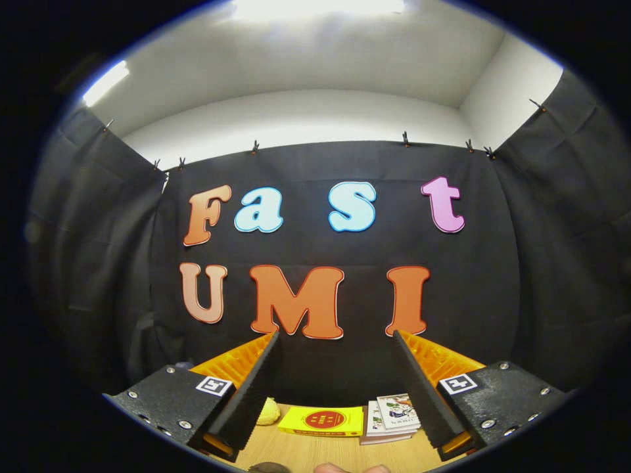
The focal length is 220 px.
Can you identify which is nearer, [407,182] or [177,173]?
[407,182]

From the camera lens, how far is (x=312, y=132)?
1.489 m

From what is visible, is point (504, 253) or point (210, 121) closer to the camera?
point (504, 253)

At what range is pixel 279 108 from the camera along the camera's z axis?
1.614 metres

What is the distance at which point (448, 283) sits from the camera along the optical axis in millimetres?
678

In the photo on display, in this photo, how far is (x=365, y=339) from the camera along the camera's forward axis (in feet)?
2.222

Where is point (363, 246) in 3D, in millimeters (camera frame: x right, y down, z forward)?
(178, 40, 783)

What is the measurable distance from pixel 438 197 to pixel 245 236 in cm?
84.2

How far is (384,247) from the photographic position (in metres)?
0.767

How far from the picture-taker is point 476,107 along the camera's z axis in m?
1.314

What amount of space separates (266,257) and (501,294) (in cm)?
99.7

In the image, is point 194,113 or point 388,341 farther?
point 194,113

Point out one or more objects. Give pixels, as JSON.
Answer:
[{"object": "light wooden tabletop", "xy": [307, 450]}]

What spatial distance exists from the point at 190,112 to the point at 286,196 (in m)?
2.134

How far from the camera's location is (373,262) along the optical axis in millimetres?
759

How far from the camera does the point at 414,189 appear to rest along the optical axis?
0.825m

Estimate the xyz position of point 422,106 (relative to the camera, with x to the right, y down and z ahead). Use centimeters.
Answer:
(100.5, -151.5, 157.9)

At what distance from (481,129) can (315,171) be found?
6.049ft
